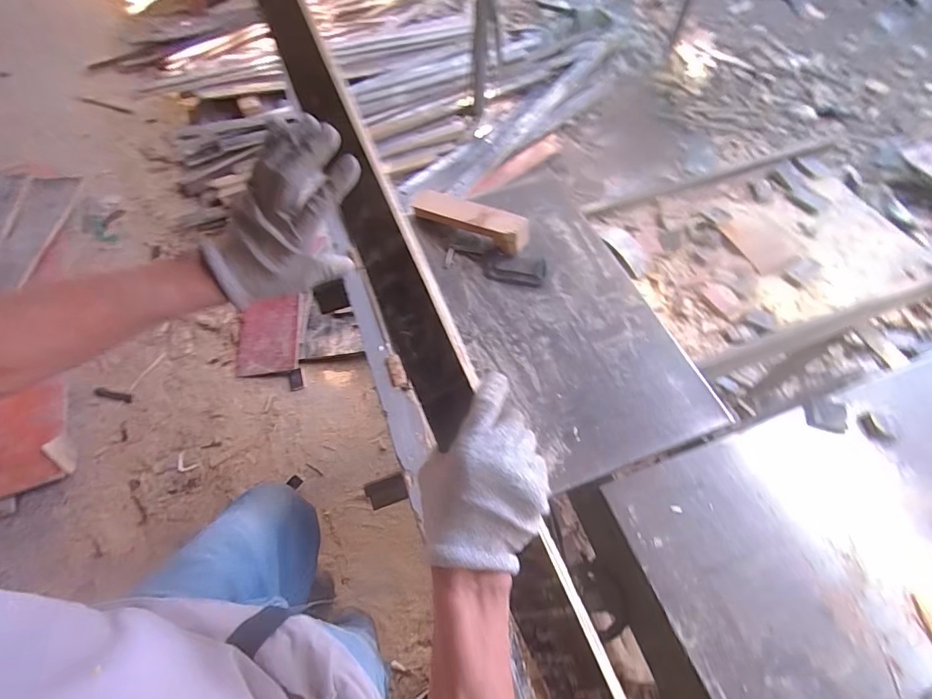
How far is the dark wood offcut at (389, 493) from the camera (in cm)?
81.9
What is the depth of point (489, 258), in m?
0.976
